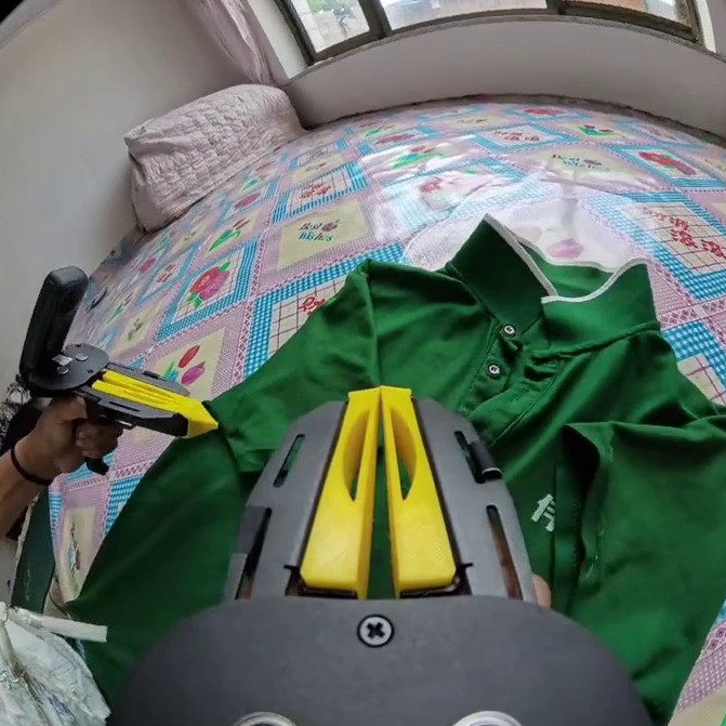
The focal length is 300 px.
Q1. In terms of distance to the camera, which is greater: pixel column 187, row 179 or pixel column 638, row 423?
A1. pixel column 187, row 179

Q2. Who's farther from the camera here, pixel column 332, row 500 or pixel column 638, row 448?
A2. pixel column 638, row 448

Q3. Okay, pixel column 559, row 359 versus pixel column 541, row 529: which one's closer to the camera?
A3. pixel column 541, row 529

